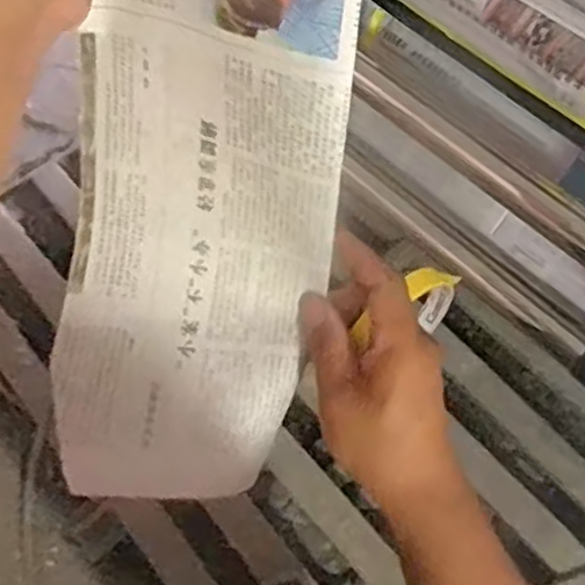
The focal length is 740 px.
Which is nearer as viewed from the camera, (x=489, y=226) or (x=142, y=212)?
(x=142, y=212)

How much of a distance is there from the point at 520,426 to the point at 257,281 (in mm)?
1276

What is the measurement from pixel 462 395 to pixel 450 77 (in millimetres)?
870

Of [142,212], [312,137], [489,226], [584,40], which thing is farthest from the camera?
[489,226]

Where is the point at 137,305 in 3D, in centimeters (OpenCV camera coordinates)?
(-8.2, 0.5, 42.8)

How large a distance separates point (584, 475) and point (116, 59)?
1381 mm

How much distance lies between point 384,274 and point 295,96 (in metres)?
0.113

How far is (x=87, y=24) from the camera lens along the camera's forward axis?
14.10 inches

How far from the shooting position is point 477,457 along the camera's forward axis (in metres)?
1.480

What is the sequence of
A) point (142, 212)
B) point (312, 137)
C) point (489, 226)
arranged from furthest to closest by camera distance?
1. point (489, 226)
2. point (142, 212)
3. point (312, 137)

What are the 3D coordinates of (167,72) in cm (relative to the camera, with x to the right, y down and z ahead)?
(-6.1, -10.9, 36.6)

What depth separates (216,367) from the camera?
0.420m

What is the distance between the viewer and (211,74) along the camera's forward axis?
35.3cm

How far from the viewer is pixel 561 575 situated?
139.3cm

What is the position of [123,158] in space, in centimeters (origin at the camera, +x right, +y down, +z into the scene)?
(-8.7, -7.2, 40.2)

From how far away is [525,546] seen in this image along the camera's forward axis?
1.437 meters

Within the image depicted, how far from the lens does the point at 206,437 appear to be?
0.413 meters

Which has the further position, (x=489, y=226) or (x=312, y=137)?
(x=489, y=226)

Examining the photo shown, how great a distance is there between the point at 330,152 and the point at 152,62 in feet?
0.322

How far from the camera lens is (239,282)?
1.399ft

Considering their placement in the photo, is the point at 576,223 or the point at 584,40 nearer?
the point at 584,40

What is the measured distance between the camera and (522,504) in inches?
56.88

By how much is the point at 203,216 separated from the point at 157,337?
0.069 m
